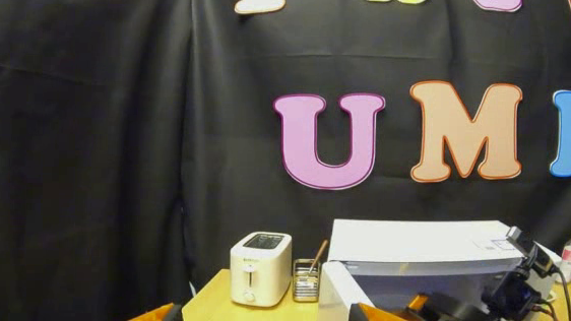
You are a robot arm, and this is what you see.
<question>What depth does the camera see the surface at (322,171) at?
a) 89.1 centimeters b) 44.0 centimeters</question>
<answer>a</answer>
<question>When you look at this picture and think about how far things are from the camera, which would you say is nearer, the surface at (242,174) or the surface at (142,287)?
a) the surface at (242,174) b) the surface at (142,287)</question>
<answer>b</answer>
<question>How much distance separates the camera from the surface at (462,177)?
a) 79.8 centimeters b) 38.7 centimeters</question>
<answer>a</answer>
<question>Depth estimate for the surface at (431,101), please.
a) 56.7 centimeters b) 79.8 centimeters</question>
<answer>b</answer>
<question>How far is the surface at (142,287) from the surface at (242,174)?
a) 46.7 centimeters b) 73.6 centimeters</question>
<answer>a</answer>
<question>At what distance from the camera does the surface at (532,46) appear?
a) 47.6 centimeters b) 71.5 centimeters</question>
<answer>b</answer>
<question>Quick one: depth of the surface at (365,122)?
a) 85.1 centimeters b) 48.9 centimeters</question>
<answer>a</answer>
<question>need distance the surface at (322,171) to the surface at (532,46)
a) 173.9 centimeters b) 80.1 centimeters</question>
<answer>b</answer>
